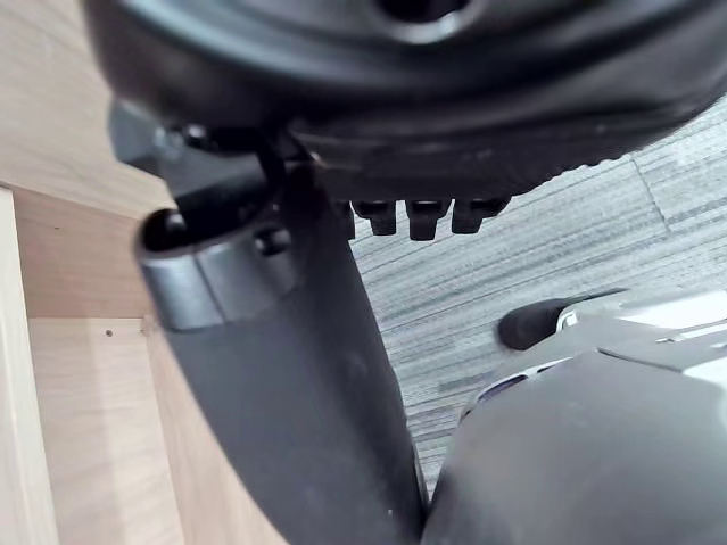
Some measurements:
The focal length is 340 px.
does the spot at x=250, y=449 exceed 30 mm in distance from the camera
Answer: Yes.
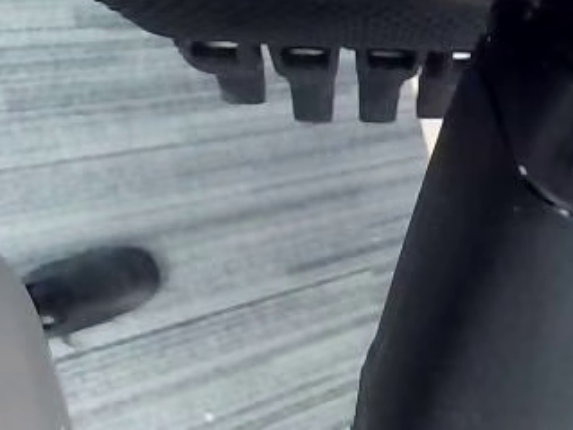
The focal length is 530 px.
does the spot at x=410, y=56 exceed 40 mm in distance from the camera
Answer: Yes.
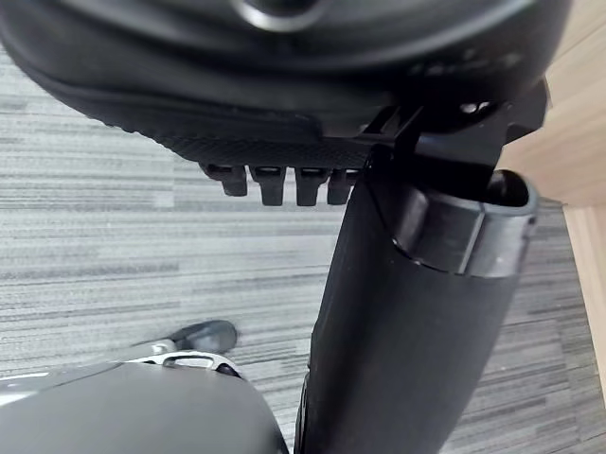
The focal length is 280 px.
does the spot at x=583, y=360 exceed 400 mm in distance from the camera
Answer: Yes.
